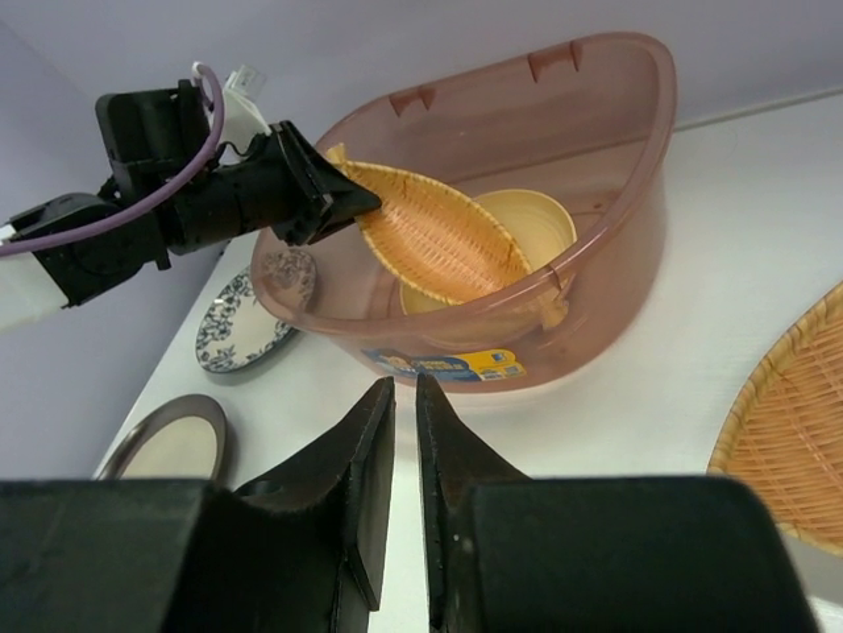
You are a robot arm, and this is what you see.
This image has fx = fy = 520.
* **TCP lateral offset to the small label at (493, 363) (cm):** right: 6
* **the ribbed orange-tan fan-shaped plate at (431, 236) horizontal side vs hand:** right
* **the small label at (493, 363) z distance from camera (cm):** 42
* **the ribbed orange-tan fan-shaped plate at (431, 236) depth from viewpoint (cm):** 51
